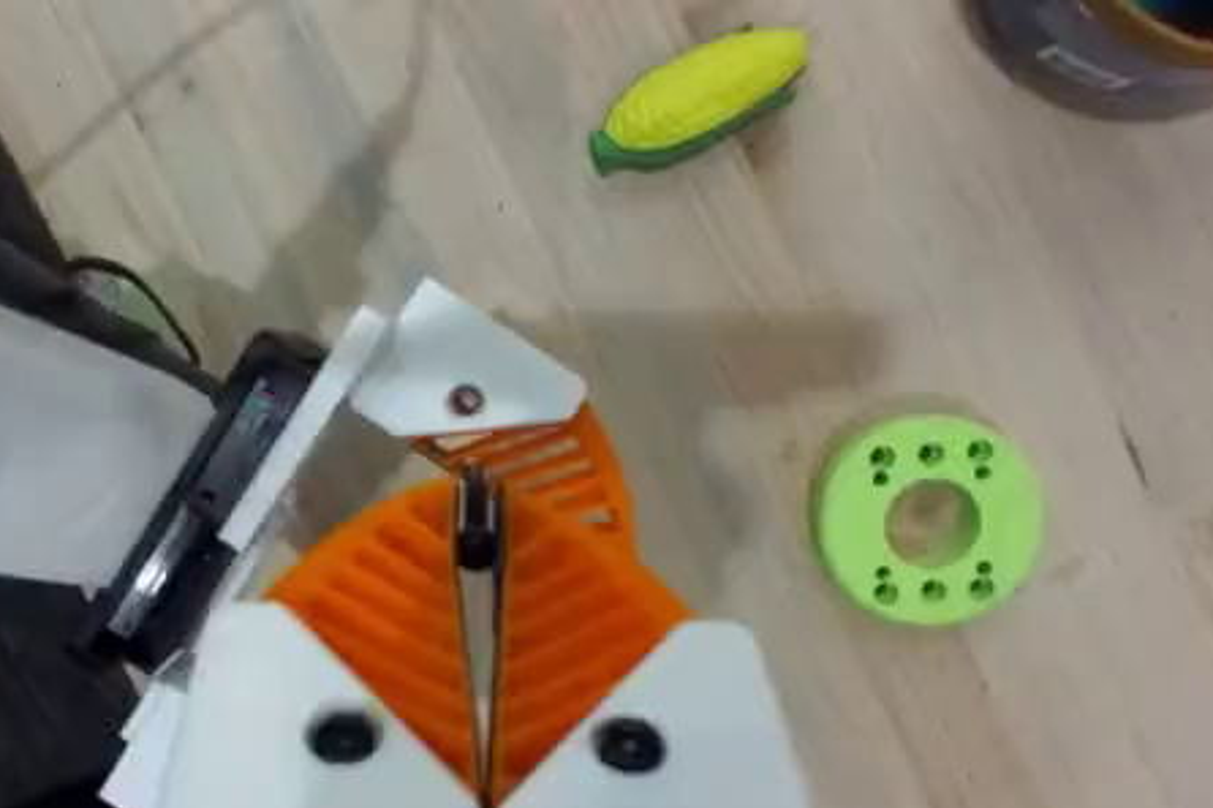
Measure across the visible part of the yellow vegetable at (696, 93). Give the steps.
Physical span ≈ 3.6 cm
Edge pixels: (677, 58), (721, 139)
Span in pixels = √((721 - 677)² + (139 - 58)²) = 92 px
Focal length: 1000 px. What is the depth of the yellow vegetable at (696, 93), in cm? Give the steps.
Depth = focal length · physical span / span in pixels = 1000 · 3.6 / 92 = 39.1 cm
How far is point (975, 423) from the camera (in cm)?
40.3
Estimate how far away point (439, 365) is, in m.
0.261
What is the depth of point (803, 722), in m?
0.446
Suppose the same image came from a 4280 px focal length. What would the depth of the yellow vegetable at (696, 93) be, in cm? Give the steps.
Depth = focal length · physical span / span in pixels = 4280 · 3.6 / 92 = 167.5 cm
